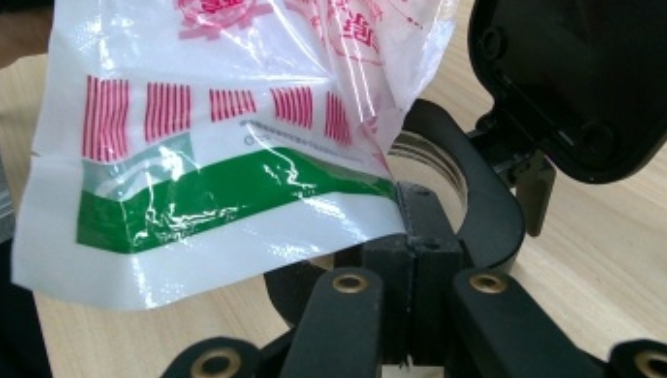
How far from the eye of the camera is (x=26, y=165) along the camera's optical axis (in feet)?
0.960

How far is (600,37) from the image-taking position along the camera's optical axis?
0.096 meters

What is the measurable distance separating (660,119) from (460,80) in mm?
203

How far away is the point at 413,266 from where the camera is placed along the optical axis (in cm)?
8.0

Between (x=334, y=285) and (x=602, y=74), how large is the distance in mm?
82

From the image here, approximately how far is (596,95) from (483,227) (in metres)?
0.044

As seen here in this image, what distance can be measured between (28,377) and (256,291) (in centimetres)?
18.0

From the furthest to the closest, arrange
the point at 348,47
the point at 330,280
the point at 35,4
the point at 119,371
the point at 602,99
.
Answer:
the point at 119,371 → the point at 35,4 → the point at 348,47 → the point at 602,99 → the point at 330,280

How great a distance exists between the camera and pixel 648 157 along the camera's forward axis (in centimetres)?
9.1

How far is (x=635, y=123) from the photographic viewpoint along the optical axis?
0.091 metres

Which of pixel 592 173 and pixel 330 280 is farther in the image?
pixel 592 173

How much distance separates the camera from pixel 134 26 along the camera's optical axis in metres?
0.120

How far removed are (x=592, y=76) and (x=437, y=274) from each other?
2.61 inches

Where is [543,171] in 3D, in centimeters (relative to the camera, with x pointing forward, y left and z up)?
(13.4, -6.9, 0.6)

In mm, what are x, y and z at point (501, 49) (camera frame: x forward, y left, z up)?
(129, -53, 44)

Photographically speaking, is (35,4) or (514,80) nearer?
(514,80)

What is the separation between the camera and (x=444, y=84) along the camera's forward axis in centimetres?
27.9

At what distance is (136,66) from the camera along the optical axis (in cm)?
11.8

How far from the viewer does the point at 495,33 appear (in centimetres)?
13.0

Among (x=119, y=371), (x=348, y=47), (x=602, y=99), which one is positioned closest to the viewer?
(x=602, y=99)

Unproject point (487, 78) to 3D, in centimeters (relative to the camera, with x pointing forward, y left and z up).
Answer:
(13.7, -5.1, 3.7)

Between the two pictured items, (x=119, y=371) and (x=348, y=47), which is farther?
(x=119, y=371)

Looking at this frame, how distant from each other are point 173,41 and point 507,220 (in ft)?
0.346
